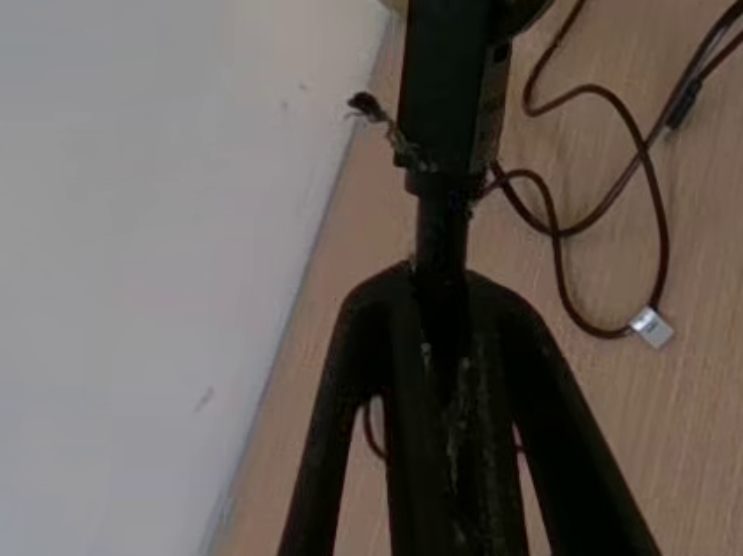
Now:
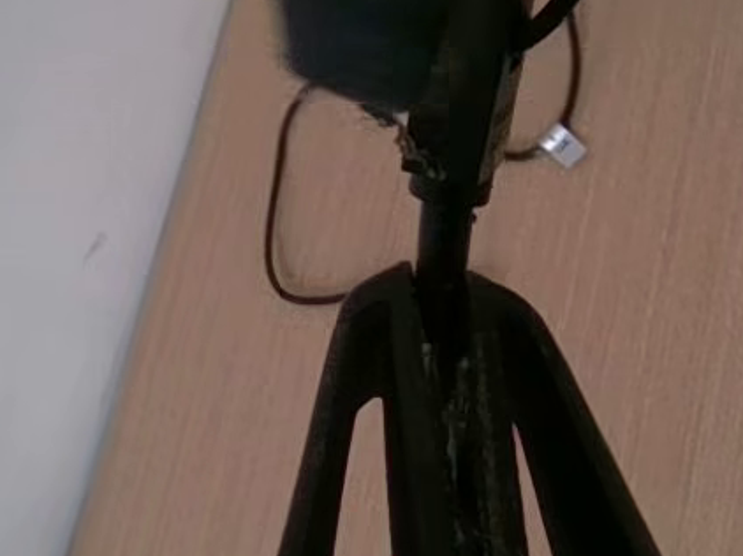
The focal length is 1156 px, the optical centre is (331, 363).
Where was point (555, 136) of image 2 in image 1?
[644, 317]
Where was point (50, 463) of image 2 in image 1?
out of view
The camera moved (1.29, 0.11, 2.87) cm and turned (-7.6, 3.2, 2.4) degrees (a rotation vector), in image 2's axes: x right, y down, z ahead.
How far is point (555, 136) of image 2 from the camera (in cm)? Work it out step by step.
Match in image 1: (644, 317)
Lens distortion: small
Corrected for the turn = (644, 317) rotated by (7.6, -3.2, -2.4) degrees = (574, 152)
Parallax in x = 574 - 555 = 19 px
Pixels from centre = 574 - 331 = 243 px
Depth = (focal length * move right - pixels from centre * move ahead) / parallax = (1156 * 1.29 - 243 * 2.87) / 19 = (1491.24 - 697.41) / 19 = 793.83 / 19 = 41.8 cm
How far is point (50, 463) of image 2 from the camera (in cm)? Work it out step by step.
Match in image 1: out of view, so can't triangulate
Depth by eye ≈ 51.5 cm
